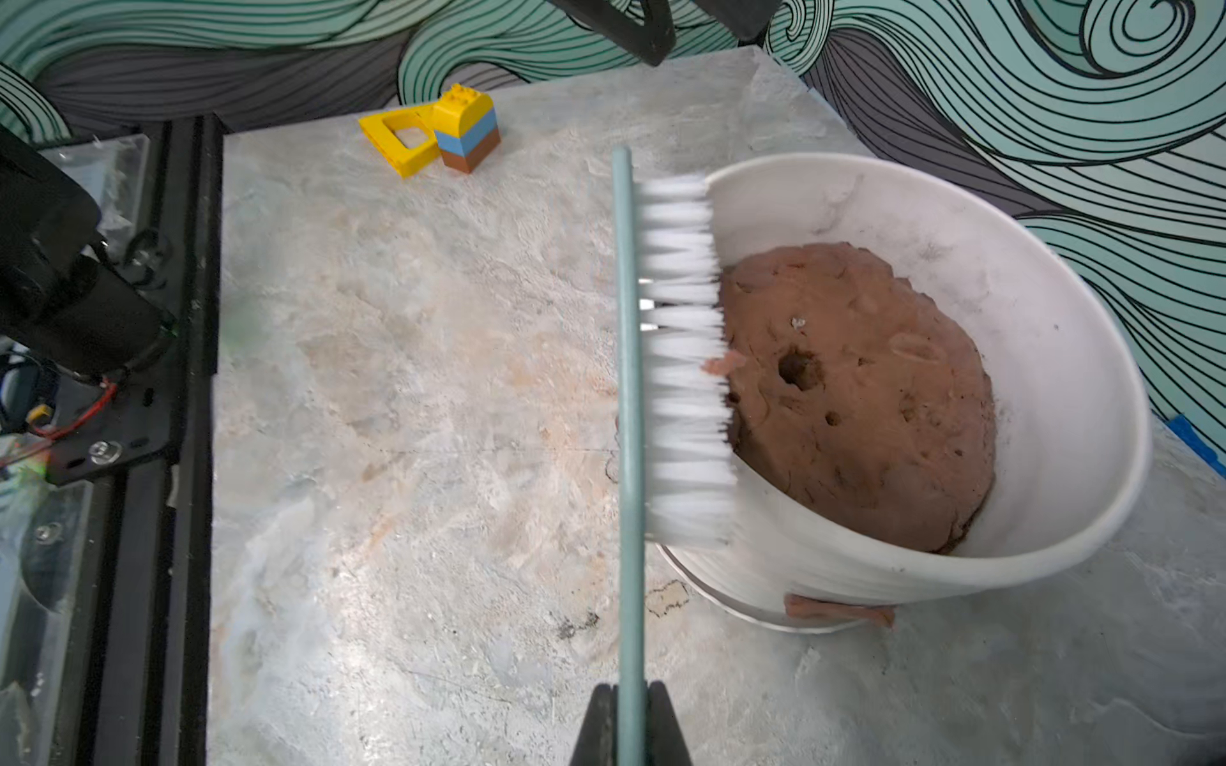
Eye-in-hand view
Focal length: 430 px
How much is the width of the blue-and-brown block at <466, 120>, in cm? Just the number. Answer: 6.8
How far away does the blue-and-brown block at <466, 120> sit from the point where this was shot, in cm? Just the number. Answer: 43.3
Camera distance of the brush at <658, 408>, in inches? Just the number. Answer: 3.7
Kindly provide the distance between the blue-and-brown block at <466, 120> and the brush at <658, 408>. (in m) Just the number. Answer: 0.451
